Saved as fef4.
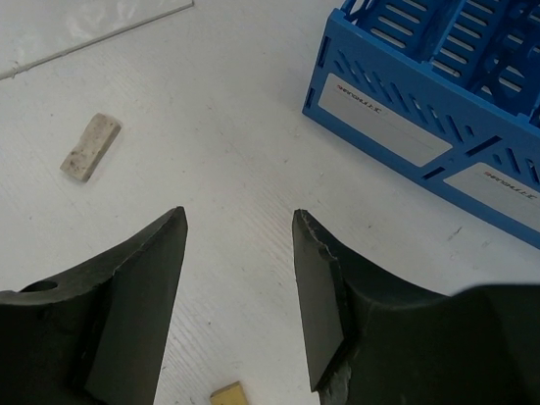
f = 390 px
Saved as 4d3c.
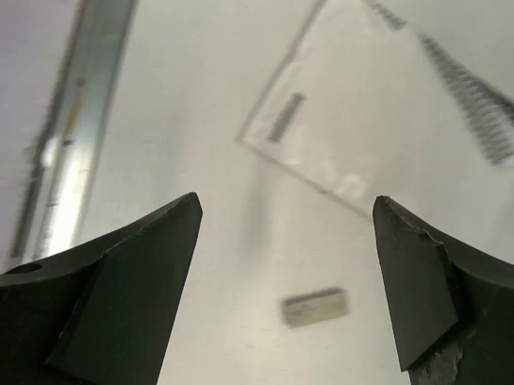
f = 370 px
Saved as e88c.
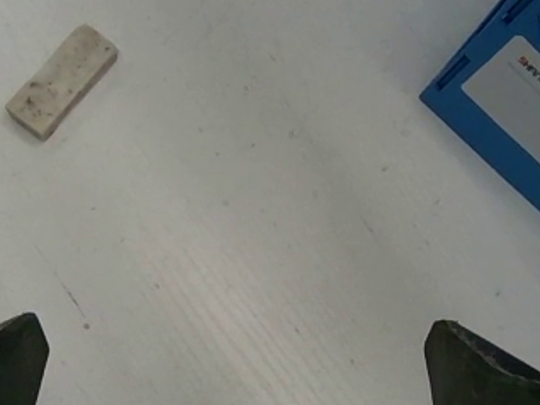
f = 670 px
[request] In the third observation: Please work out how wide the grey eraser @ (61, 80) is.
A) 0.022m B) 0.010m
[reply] A) 0.022m
